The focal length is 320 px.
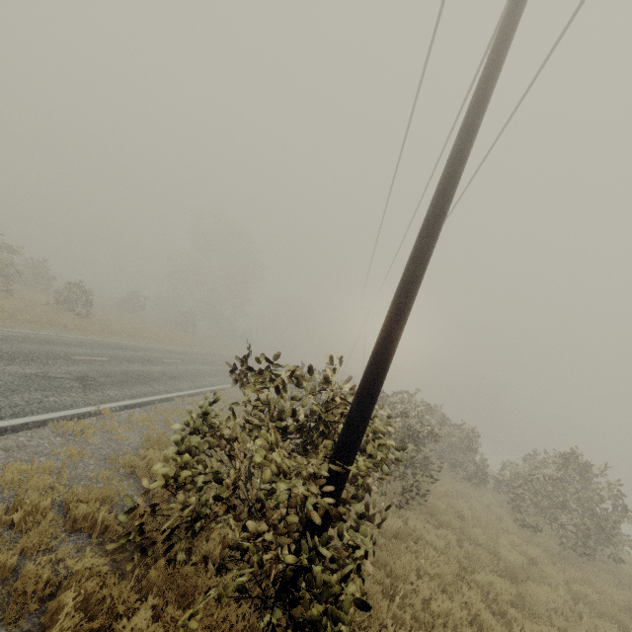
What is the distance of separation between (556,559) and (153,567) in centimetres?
1257

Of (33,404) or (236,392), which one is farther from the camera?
(236,392)

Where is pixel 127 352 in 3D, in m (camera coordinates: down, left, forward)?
(1.87, 9.75, 16.38)

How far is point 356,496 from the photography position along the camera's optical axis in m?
3.75

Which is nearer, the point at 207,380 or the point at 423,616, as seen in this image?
the point at 423,616

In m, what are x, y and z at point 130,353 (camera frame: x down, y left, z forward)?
(1.92, 9.60, 16.39)

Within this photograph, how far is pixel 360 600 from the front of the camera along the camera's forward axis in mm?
2854

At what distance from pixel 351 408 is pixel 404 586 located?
4817mm

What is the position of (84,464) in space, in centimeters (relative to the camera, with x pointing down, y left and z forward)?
(291, 454, 619)

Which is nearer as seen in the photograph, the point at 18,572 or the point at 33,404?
the point at 18,572

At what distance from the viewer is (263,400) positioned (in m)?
4.47

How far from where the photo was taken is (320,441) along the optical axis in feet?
13.6

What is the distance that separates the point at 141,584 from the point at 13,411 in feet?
16.6

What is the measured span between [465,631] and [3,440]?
878 cm

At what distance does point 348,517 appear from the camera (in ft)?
11.6

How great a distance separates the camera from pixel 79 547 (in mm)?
4363

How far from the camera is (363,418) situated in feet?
11.9

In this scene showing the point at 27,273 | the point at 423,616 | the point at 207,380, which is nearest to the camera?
the point at 423,616

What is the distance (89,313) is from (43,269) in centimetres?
876

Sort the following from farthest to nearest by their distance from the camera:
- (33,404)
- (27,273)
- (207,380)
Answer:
1. (27,273)
2. (207,380)
3. (33,404)

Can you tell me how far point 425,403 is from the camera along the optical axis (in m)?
16.1
